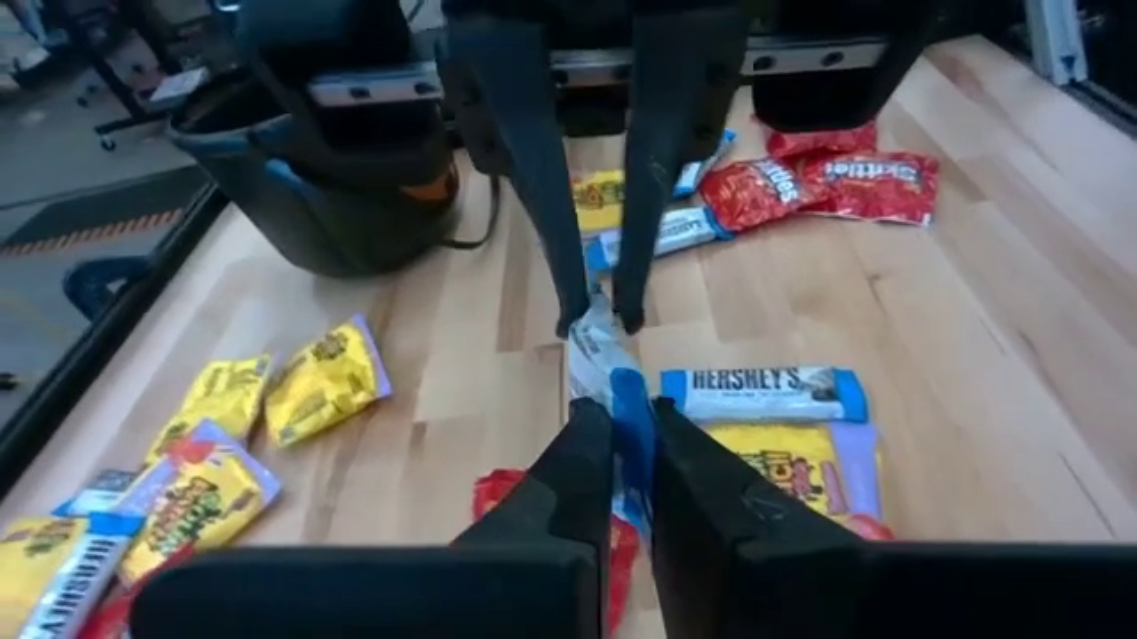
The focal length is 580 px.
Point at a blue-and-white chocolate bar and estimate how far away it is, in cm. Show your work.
Location: (795, 393)
Edge pixels: (665, 396), (864, 394)
Apparent size = √((864 - 665)² + (396 - 394)²) = 199 px
Real size ≈ 9.2 cm
Depth = focal length · real size / apparent size = 580 · 9.2 / 199 = 26.8 cm
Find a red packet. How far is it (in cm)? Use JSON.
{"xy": [755, 192], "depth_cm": 38.4}
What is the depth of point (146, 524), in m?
0.303
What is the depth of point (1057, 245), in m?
0.308
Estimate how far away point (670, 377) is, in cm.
29.6
